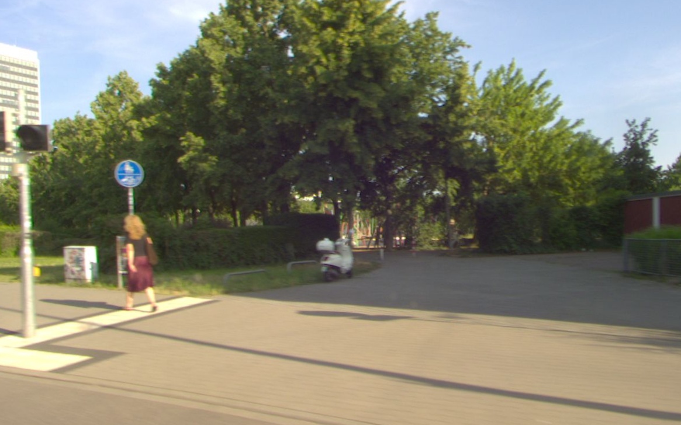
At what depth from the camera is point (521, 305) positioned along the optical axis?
9.75 metres

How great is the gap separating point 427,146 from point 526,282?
42.6 ft

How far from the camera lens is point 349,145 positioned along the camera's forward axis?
67.6 ft

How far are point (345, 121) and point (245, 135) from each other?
751 centimetres

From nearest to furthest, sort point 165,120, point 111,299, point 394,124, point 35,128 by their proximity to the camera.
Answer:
point 35,128, point 111,299, point 394,124, point 165,120

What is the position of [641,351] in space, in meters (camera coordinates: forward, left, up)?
(5.84, -3.19, -1.41)

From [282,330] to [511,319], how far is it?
3272 mm

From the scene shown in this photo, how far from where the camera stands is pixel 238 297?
1172 centimetres

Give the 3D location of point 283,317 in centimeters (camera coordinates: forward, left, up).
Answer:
(895, 88, -157)

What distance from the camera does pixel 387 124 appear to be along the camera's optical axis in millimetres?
21966

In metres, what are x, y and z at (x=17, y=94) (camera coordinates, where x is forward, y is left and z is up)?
(8.58, 4.59, 1.61)

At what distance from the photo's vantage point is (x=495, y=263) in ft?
66.2

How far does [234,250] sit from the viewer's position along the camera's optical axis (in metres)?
21.0

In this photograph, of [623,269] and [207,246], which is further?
[207,246]

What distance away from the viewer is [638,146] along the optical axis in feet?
141

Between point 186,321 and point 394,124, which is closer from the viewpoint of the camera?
point 186,321

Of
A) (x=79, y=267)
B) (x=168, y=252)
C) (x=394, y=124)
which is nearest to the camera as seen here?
(x=79, y=267)

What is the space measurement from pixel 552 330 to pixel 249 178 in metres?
19.0

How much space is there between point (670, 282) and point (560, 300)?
11.9 feet

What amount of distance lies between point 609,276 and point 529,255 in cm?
1000

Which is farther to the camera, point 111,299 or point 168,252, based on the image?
point 168,252

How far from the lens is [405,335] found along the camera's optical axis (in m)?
7.27

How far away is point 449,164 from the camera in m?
24.9
